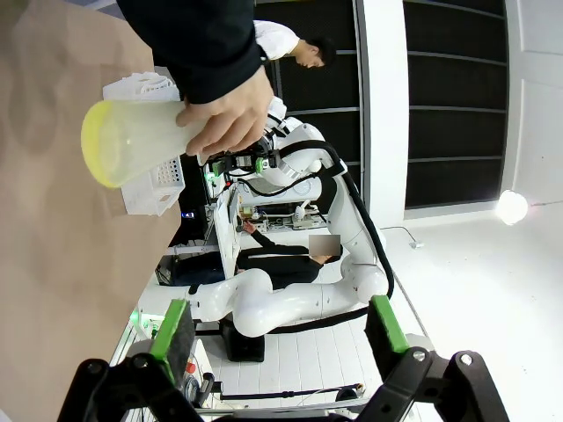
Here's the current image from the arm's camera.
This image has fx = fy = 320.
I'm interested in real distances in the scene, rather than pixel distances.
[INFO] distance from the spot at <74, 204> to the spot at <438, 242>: 16.3 ft
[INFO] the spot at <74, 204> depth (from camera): 1.4 ft
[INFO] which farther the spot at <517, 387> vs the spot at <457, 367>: the spot at <517, 387>
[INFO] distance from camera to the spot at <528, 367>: 7.4 ft
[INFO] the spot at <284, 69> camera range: 14.2 ft
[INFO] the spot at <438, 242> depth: 14.8 ft
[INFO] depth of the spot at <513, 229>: 14.8 ft
